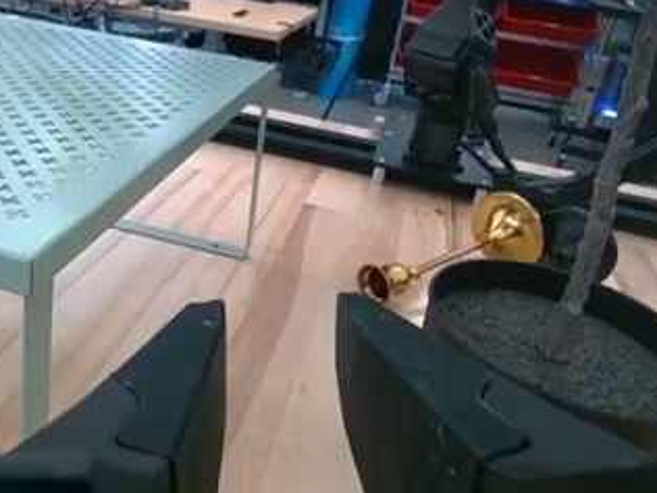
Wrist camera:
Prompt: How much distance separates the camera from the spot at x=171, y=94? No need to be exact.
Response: I'd say 14 inches.

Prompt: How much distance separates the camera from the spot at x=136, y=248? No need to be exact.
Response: I'd say 20 inches.

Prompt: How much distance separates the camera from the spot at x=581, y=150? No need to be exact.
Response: I'd say 163 inches.

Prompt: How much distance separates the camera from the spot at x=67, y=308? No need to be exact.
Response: I'd say 16 inches.

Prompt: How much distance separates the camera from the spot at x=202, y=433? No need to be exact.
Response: I'd say 3 inches.

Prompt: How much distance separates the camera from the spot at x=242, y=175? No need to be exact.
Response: I'd say 27 inches.

